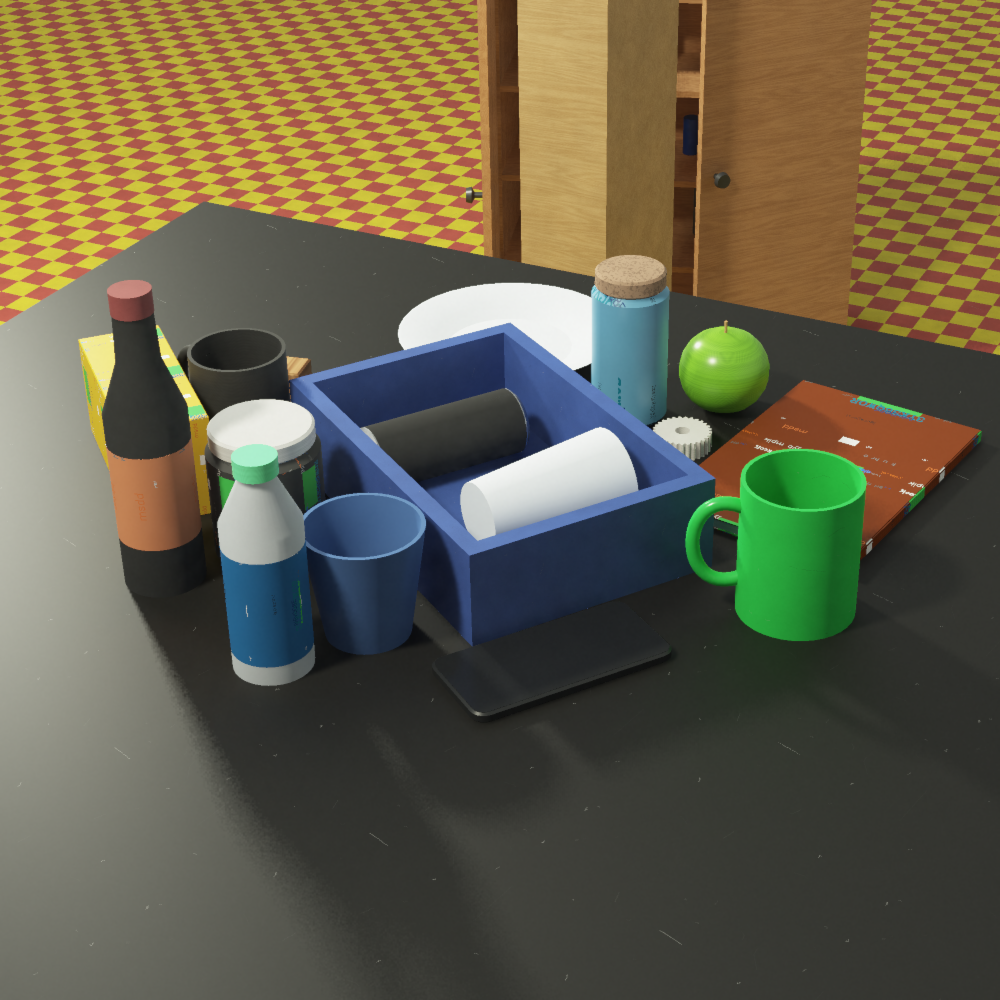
- the can near (454,434) or the mug near (792,546) farther away: the can
- the cup near (365,587) depth value: 1.33 meters
- distance from camera to the jar near (631,334): 1.59 meters
- lens-to-spot at (391,406) distance: 1.61 meters
- camera-to-spot at (183,448) distance: 1.39 meters
